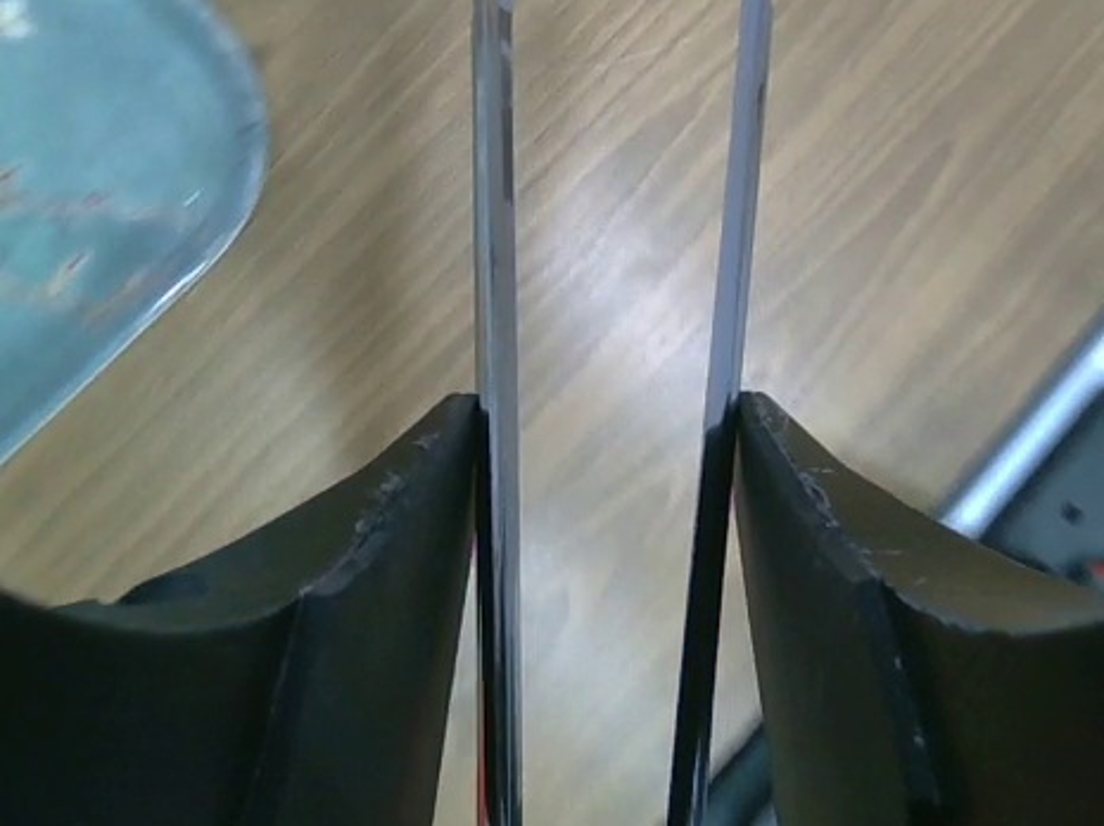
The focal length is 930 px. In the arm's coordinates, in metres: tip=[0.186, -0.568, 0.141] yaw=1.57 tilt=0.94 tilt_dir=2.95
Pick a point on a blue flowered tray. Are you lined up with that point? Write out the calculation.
Blue flowered tray: at (55, 110)
Going straight down, the gripper lands at: (505, 383)
Error right in the image: about -0.117 m
Error up in the image: about 0.073 m
Image right, in the arm's axes = (cos(yaw), sin(yaw)) = (cos(1.57), sin(1.57)) = (0.001, 1.000)
Image up, in the arm's axes = (-sin(yaw), cos(yaw)) = (-1.000, 0.001)
Move = error right * image right + error up * image up = -0.117 * (0.001, 1.000) + 0.073 * (-1.000, 0.001) = (-0.073, -0.117) m
Goal = tip + move = (0.186, -0.568) + (-0.073, -0.117) = (0.113, -0.685) m
Length of the move = sqrt((-0.073)^2 + (-0.117)^2) = 0.138 m
Lined up (within 0.02 m)? 0.138 >= 0.02, so no
